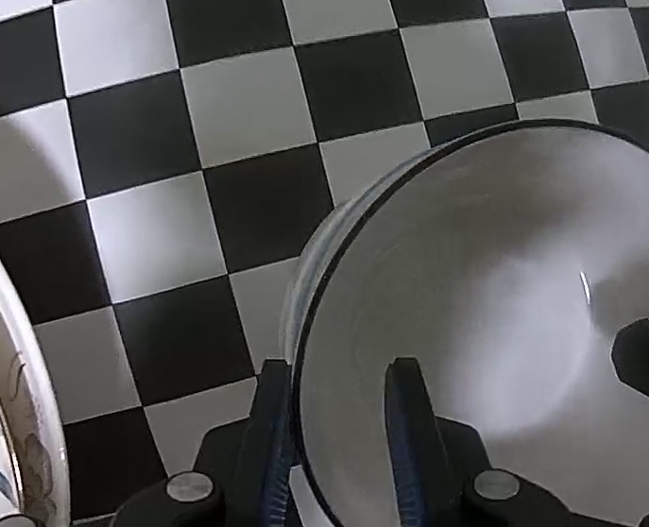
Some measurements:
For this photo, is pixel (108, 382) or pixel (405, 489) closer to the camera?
pixel (405, 489)
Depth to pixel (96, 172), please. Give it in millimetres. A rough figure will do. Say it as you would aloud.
one hundred ninety-nine millimetres
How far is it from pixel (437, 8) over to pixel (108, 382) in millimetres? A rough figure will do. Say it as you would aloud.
two hundred three millimetres
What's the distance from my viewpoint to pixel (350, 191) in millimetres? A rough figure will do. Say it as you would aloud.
two hundred twenty-two millimetres
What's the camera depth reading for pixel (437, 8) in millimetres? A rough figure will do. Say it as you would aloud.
two hundred twenty-eight millimetres
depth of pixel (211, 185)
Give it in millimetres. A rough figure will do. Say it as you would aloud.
two hundred nine millimetres
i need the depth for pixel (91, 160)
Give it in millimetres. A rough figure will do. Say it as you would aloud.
one hundred ninety-eight millimetres
